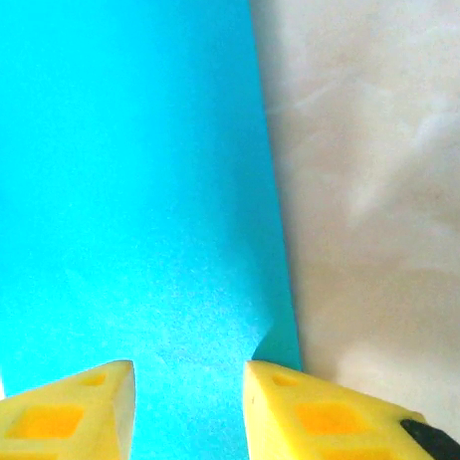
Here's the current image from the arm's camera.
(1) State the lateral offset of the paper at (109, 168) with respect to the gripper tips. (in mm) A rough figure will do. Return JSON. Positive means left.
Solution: {"left_mm": 22}
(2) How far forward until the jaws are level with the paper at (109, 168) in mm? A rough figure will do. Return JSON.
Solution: {"answer_mm": 36}
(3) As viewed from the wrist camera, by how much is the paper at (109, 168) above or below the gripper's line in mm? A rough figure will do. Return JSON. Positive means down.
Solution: {"down_mm": -41}
